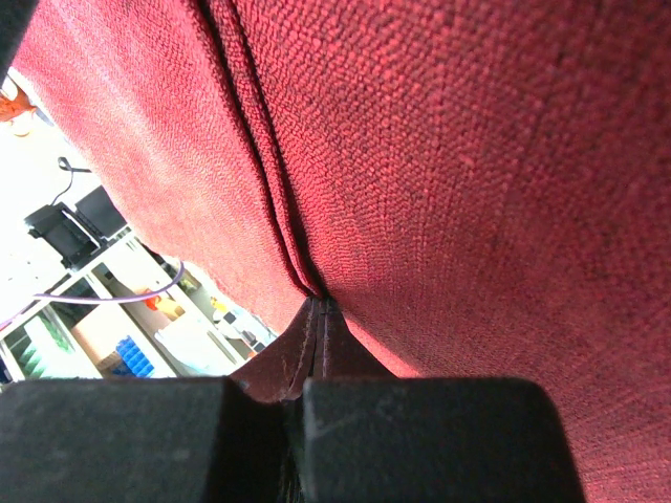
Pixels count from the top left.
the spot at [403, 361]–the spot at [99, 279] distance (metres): 3.162
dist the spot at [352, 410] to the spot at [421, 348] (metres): 0.081
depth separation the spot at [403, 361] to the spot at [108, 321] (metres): 2.387
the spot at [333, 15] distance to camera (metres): 0.046
